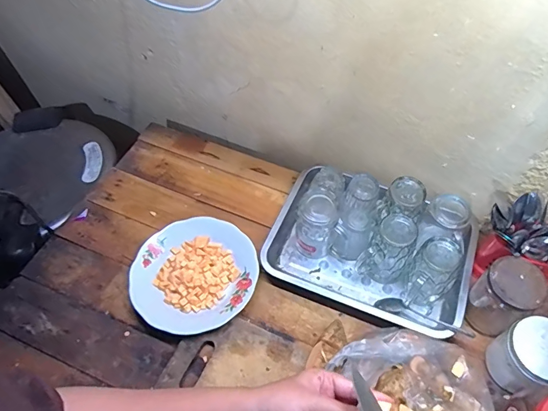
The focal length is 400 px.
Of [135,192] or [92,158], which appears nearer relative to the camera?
[135,192]

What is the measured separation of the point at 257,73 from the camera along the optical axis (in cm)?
73.4

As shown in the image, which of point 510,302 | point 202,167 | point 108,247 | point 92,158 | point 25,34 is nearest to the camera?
point 510,302

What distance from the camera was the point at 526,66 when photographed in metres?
0.497

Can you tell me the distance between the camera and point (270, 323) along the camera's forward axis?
681mm

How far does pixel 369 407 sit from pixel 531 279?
35.9 cm

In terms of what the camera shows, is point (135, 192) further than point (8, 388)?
Yes

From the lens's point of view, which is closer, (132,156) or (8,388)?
(8,388)

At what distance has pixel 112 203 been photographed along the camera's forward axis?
0.827 m

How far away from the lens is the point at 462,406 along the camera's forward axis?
1.781ft

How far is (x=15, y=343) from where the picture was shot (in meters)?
0.689

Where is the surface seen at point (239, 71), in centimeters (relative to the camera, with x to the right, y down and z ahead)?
(-6.2, -24.9, 75.1)

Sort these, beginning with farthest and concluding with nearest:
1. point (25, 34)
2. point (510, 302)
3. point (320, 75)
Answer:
point (25, 34)
point (320, 75)
point (510, 302)

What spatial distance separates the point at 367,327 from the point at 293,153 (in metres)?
0.387

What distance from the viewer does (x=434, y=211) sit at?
671mm

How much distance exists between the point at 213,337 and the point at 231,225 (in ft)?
0.650

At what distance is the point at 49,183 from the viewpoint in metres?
0.933

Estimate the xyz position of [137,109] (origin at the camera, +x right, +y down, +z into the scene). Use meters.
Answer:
(-0.350, -0.250, 1.062)

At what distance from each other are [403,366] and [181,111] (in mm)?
724

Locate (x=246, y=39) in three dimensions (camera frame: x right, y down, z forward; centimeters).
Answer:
(-4.5, -28.3, 68.4)

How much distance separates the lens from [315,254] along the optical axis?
29.05 inches

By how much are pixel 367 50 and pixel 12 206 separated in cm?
77.7

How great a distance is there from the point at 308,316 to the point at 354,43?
44.3 centimetres
